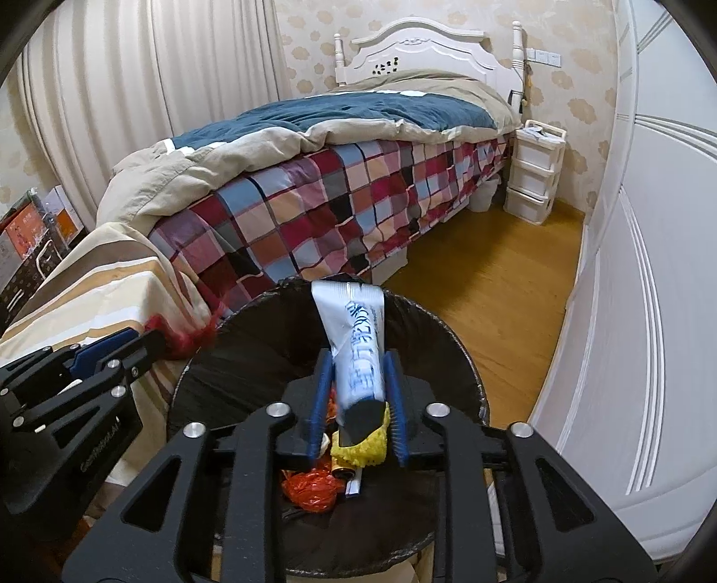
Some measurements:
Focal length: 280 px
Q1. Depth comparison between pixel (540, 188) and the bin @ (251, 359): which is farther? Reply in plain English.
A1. Out of pixel (540, 188) and the bin @ (251, 359), the one further from the camera is pixel (540, 188).

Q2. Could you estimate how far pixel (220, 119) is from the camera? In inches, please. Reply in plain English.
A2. The distance from the camera to pixel (220, 119) comes out to 63.9 in.

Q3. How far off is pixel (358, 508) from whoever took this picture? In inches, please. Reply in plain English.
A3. The range from the camera to pixel (358, 508) is 7.7 in.

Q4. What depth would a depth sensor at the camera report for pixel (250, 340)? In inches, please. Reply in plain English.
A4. Pixel (250, 340) is at a depth of 11.4 in.

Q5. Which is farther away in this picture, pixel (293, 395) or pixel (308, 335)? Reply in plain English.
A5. Of the pair pixel (293, 395) and pixel (308, 335), the one farther out is pixel (308, 335).

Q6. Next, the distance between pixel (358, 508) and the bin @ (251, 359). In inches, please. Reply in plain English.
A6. Measured in 3D, the distance from pixel (358, 508) to the bin @ (251, 359) is 7.7 in.

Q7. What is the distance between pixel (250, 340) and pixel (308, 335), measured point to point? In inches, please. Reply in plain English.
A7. The 3D distance between pixel (250, 340) and pixel (308, 335) comes to 2.7 in.

